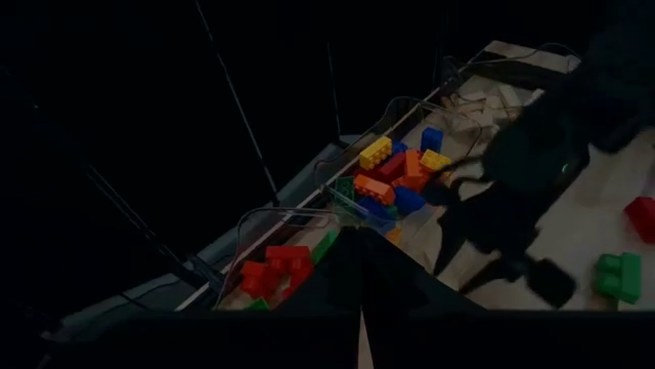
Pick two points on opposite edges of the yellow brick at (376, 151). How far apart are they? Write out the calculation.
Physical span ≈ 7.1 cm
Endpoints: (360, 164), (390, 141)
Span in pixels = √((390 − 360)² + (164 − 141)²) = 38 px
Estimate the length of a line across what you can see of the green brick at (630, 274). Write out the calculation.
Physical span ≈ 6.5 cm
Endpoints: (630, 302), (631, 253)
Span in pixels = √((631 − 630)² + (302 − 253)²) = 49 px
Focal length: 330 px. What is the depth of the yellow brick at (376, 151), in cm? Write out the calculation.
Depth = focal length × physical span ÷ span in pixels = 330 × 7.1 ÷ 38 = 61.7 cm
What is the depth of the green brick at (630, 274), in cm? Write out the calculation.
Depth = focal length × physical span ÷ span in pixels = 330 × 6.5 ÷ 49 = 43.8 cm
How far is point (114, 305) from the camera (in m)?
1.460
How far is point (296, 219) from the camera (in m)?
0.556
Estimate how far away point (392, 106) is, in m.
0.612
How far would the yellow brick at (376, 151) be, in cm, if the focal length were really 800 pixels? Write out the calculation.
Depth = focal length × physical span ÷ span in pixels = 800 × 7.1 ÷ 38 = 149.5 cm
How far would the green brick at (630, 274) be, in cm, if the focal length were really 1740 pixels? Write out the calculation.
Depth = focal length × physical span ÷ span in pixels = 1740 × 6.5 ÷ 49 = 230.8 cm
